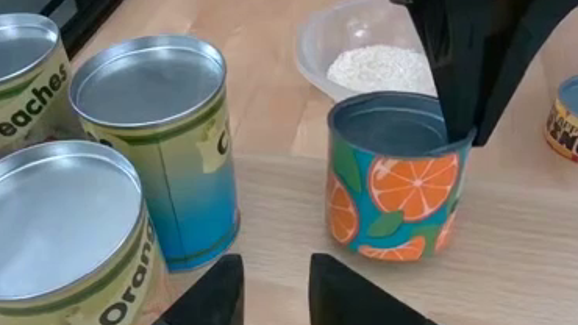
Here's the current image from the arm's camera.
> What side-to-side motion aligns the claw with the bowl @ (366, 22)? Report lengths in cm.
10.9 centimeters right
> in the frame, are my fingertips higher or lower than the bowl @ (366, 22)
lower
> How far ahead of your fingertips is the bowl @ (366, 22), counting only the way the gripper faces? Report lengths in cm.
36.3 centimeters
